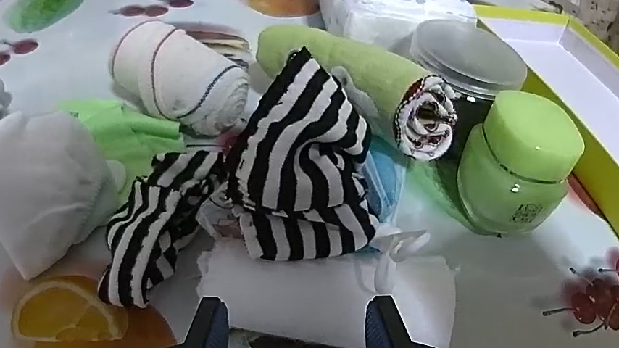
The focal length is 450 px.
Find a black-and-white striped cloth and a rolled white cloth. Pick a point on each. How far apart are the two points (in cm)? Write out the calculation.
Black-and-white striped cloth: at (295, 165), depth ~ 14.2 cm
Rolled white cloth: at (179, 78), depth ~ 21.7 cm
Difference in the image plane ~ 7.7 cm
Depth difference = 21.7 - 14.2 = 7.5 cm
Straight-line distance = sqrt(difference in the image plane**2 + depth difference**2) = sqrt(7.7**2 + 7.5**2) = 10.7 cm
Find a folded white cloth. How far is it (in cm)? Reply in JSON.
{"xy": [331, 288], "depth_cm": 16.2}
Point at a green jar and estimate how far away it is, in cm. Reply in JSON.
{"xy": [520, 165], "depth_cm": 18.5}
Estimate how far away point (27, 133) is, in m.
0.166
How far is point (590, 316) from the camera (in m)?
0.190
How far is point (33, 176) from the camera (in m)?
0.158
